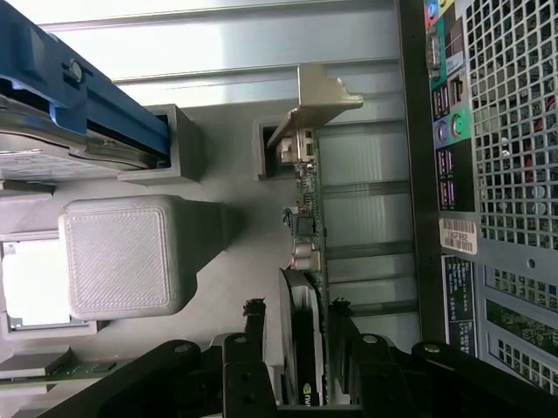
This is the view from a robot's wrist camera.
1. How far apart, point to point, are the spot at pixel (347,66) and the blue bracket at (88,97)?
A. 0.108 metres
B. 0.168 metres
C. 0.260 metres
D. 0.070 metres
B
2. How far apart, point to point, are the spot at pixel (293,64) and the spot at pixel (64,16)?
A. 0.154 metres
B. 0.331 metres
A
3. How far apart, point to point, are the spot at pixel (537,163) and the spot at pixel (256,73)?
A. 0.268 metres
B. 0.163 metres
B
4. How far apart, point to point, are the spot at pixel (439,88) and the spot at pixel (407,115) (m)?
0.022 metres
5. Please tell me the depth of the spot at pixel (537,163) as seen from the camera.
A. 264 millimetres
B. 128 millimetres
B
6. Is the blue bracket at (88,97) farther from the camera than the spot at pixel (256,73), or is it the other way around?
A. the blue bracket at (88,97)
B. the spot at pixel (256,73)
B
